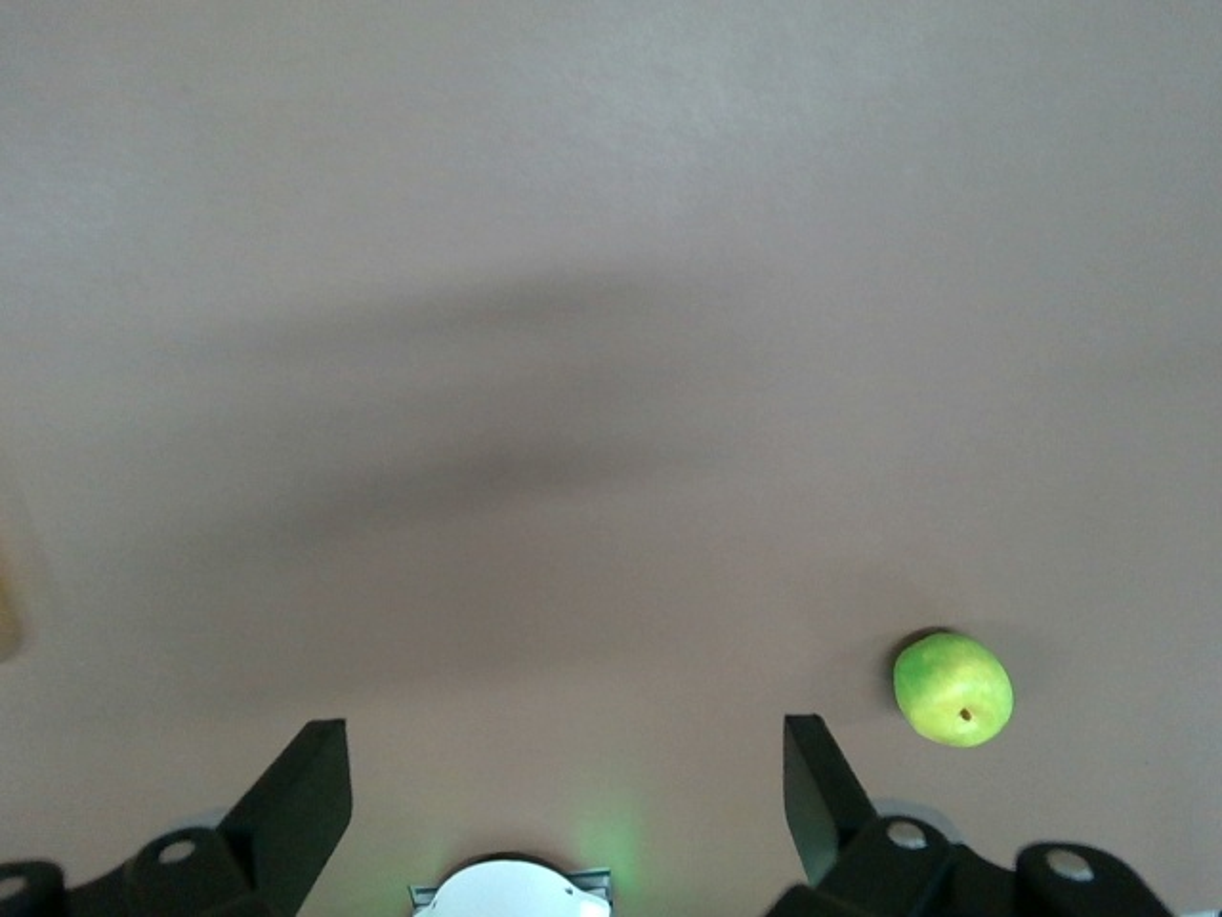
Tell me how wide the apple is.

7.9cm.

